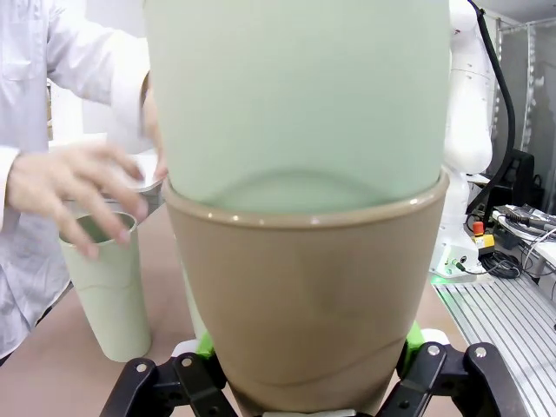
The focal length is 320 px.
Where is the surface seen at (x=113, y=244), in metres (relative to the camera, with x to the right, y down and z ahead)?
(-0.151, 0.028, 0.260)

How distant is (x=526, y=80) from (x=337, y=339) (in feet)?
13.355

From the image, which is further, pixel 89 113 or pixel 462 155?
pixel 89 113

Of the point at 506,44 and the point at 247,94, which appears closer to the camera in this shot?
the point at 247,94

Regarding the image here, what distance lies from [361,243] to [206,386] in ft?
0.210

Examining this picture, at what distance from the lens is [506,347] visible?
504 millimetres

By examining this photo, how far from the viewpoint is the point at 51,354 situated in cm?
29.7

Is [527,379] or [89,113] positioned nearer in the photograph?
[527,379]

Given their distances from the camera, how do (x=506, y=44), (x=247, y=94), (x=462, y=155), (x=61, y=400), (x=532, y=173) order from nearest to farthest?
(x=247, y=94)
(x=61, y=400)
(x=462, y=155)
(x=532, y=173)
(x=506, y=44)

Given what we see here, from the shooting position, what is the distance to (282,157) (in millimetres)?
58

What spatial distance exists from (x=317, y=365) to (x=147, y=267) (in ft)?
1.674

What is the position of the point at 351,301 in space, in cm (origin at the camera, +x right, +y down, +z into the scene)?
(1.6, 2.0, 6.9)

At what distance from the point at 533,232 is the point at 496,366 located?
1114 mm

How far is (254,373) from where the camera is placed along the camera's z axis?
8.5 cm

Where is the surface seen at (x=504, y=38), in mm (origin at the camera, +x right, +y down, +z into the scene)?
(2963, -2307, 2896)

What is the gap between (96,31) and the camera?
391 mm

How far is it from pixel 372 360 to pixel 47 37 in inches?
23.61

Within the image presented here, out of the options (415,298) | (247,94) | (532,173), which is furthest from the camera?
(532,173)

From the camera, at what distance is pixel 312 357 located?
7.7 cm

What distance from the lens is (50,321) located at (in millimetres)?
354

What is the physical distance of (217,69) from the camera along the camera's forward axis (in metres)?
0.053

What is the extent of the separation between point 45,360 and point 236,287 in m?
0.392

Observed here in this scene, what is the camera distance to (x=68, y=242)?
0.838 ft
